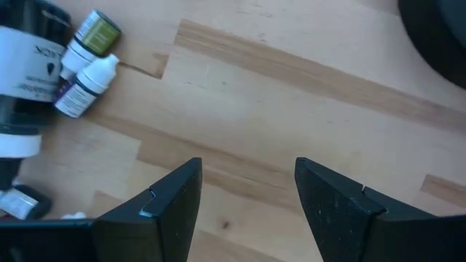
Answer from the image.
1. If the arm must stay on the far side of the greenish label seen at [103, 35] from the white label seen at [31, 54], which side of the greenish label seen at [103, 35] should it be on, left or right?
Right
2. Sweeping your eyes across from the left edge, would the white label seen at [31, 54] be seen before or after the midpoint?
Before
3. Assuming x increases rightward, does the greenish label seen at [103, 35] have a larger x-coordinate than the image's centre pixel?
No
